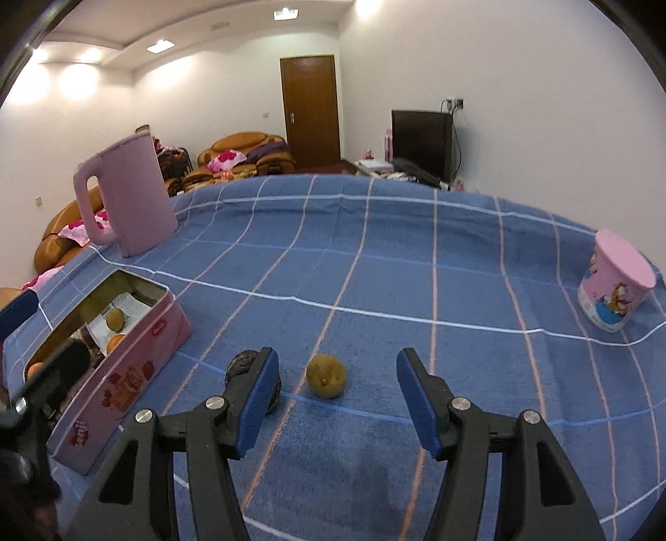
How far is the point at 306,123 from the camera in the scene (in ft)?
11.756

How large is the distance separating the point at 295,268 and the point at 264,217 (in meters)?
0.135

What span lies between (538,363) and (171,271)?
427 millimetres

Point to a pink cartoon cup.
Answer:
(616,287)

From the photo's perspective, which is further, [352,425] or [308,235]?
[308,235]

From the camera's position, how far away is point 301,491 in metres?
0.110

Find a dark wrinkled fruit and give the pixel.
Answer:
(244, 370)

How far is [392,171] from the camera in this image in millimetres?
1850

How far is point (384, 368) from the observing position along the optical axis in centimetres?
17.6

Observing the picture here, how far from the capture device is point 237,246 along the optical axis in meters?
0.336

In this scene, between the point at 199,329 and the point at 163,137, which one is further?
the point at 163,137

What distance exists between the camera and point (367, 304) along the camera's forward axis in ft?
0.761

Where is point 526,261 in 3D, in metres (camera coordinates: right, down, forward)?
(0.239, -0.031, 0.255)

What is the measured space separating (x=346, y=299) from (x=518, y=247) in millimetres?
227

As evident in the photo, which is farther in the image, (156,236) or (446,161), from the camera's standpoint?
(446,161)

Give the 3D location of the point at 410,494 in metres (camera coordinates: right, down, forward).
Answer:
(0.041, 0.116, 0.102)

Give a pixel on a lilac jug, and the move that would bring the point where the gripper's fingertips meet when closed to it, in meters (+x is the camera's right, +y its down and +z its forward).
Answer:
(124, 197), offset (-0.366, -0.191, 0.179)

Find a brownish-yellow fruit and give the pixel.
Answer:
(115,319)

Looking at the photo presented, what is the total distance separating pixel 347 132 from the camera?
11.716 feet

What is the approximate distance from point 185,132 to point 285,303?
451.4cm

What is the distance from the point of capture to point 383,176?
5.835 ft

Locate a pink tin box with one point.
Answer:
(124, 387)

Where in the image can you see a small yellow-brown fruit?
[326, 374]
